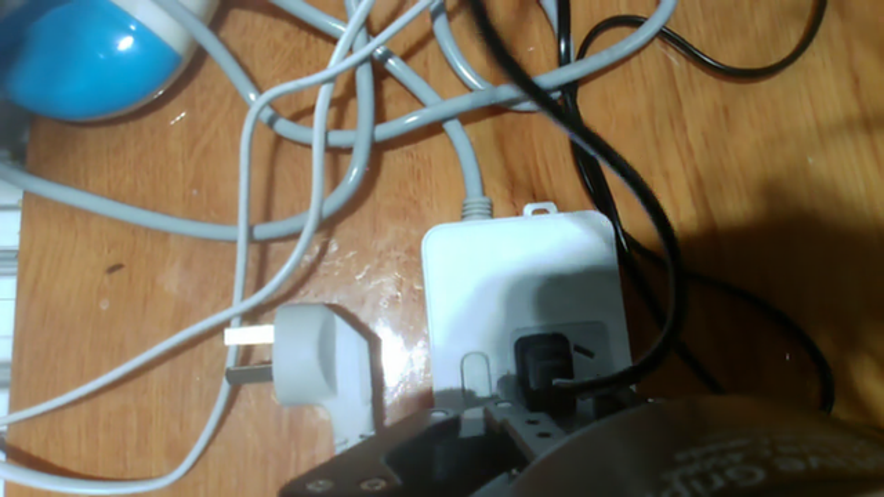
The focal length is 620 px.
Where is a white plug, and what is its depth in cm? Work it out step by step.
Location: (318, 372)
Opposite edges: (250, 326), (370, 404)
Apparent size = sqrt((370 - 250)**2 + (404 - 326)**2) = 143 px
Physical size ~ 5.3 cm
Depth = focal length * physical size / apparent size = 620 * 5.3 / 143 = 23.0 cm
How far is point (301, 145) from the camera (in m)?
0.257
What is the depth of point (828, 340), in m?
0.248
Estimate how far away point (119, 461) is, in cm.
23.9
